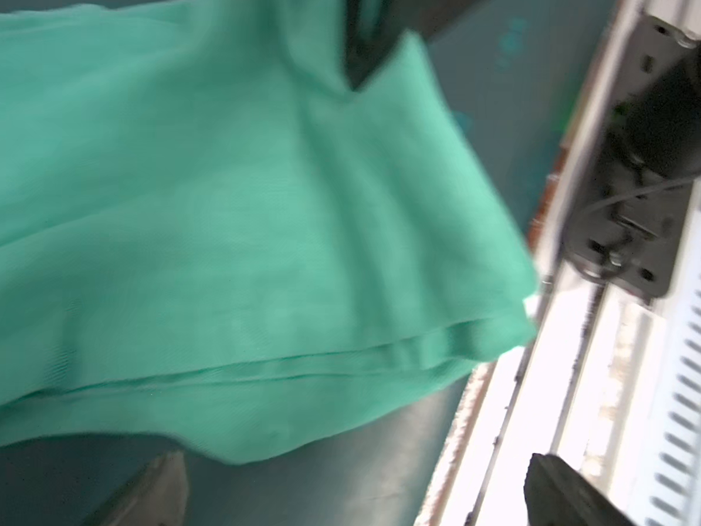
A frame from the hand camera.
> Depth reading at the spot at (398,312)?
7.9 in
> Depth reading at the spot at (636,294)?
9.2 in
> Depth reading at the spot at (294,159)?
9.0 in
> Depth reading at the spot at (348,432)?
8.0 in
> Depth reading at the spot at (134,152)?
8.9 in
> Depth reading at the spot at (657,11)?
11.4 in
